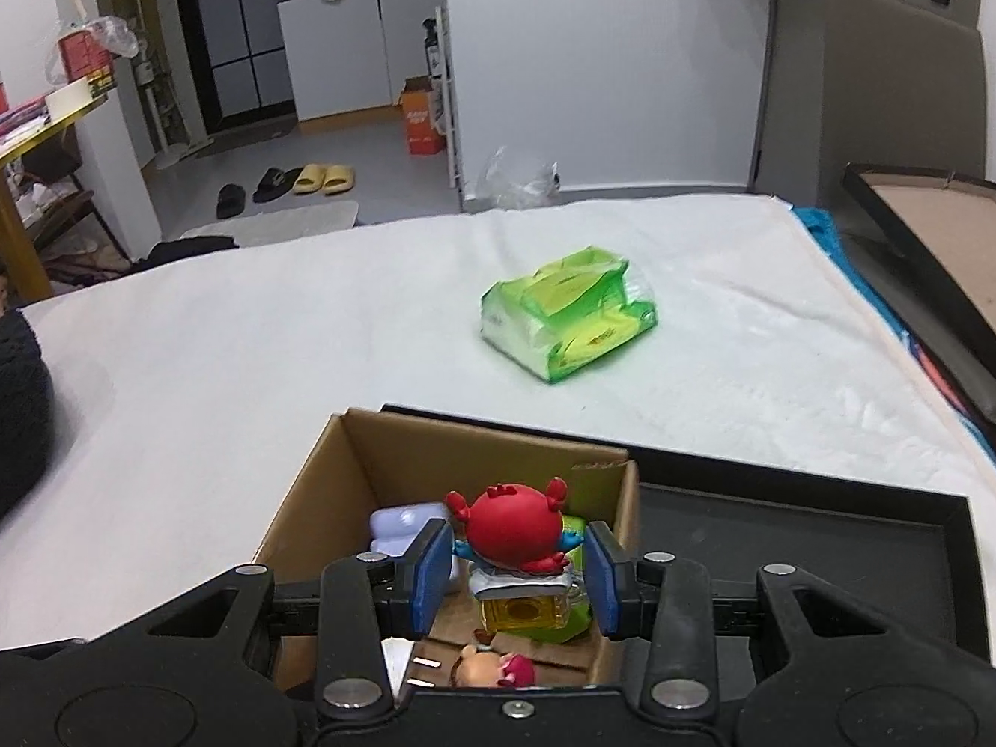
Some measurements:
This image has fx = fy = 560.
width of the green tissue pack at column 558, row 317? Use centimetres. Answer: It measures about 8.5 cm.
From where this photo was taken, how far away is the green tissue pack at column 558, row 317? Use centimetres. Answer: That's 43.2 cm.
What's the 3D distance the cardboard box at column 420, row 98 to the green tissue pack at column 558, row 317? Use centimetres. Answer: Best guess: 179.1 cm.
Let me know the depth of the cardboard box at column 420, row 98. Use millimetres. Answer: It's 1833 mm away.
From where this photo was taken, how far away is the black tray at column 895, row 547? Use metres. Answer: Somewhere near 0.290 m.
